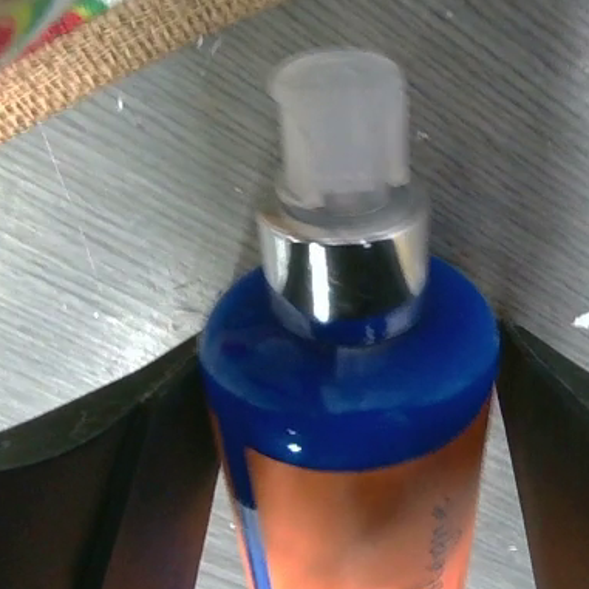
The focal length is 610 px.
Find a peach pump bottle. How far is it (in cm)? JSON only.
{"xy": [348, 356], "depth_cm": 10.5}
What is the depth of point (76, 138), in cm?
12.6
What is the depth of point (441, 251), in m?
0.137
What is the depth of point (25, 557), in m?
0.063
